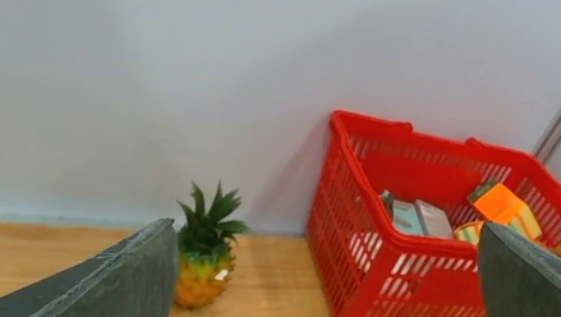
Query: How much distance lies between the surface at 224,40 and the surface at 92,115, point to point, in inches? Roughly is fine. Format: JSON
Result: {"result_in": 8}
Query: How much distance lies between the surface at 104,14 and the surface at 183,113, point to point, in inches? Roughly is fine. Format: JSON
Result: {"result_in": 7}
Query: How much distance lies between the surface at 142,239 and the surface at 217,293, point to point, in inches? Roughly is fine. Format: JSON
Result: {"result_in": 26}
